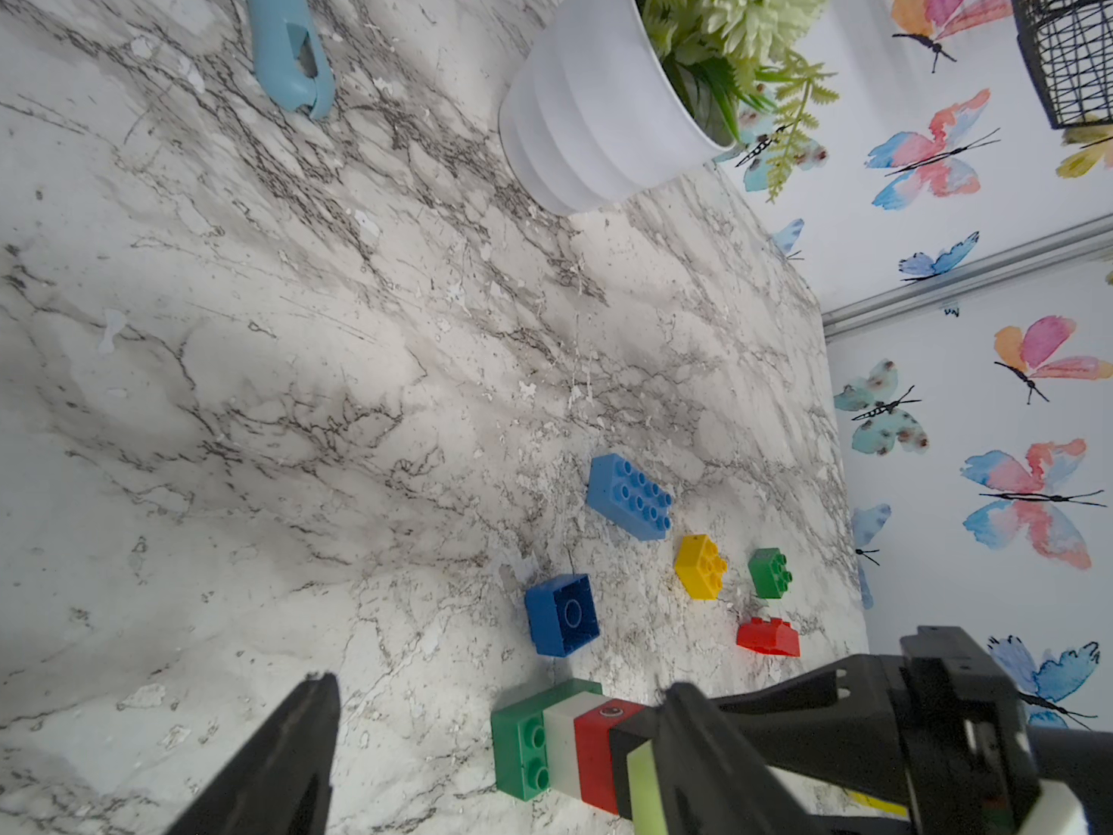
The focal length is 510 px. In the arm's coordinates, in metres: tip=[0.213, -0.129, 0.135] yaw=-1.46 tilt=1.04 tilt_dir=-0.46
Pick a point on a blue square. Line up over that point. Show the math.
Blue square: pixel (558, 600)
Where the gripper would land: (252, 655)
Error right in the picture ≈ 0.148 m
Error up in the picture ≈ 0.018 m
Picture right, in the arm's axes = (cos(yaw), sin(yaw)) = (cos(-1.46), sin(-1.46)) = (0.111, -0.994)
Picture up, in the arm's axes = (-sin(yaw), cos(yaw)) = (0.994, 0.111)
Move = error right × picture right + error up × picture up = 0.148 × (0.111, -0.994) + 0.018 × (0.994, 0.111) = (0.034, -0.145) m
Goal = tip + move = (0.213, -0.129) + (0.034, -0.145) = (0.247, -0.274) m
Length of the move = √(0.034² + (-0.145)²) = 0.149 m
Already lined up (within 0.02 m)? 0.149 ≥ 0.02, so no
